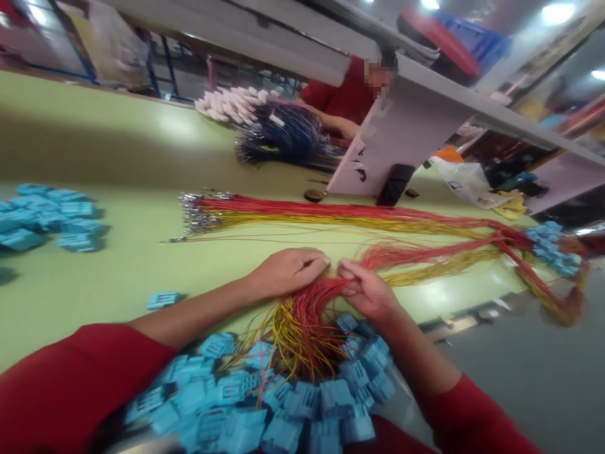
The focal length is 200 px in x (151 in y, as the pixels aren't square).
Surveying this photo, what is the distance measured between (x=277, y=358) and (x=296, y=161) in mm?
613

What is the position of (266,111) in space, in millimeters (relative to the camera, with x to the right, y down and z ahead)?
(-107, -474, 646)

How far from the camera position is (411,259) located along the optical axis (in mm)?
441

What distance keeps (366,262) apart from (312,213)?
0.658 ft

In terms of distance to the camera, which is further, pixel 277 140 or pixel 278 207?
pixel 277 140

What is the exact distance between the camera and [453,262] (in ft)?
1.555

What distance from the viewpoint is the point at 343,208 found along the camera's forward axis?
51.6cm

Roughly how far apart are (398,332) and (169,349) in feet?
0.877

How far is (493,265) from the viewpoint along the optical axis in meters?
0.515

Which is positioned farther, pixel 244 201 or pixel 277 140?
pixel 277 140

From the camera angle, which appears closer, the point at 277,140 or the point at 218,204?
the point at 218,204

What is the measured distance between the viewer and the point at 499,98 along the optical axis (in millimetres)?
269

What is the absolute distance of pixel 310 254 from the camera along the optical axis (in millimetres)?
295

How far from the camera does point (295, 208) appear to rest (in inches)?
18.40

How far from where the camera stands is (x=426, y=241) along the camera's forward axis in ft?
1.678

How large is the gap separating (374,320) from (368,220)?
1.011 ft

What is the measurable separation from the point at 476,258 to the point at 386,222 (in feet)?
1.011

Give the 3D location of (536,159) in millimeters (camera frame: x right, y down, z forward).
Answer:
(1944, -743, 1376)

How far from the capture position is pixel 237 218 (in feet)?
1.363

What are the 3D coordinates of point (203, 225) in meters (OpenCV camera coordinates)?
(-0.173, -0.003, 0.393)

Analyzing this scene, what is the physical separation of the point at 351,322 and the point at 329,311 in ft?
0.129
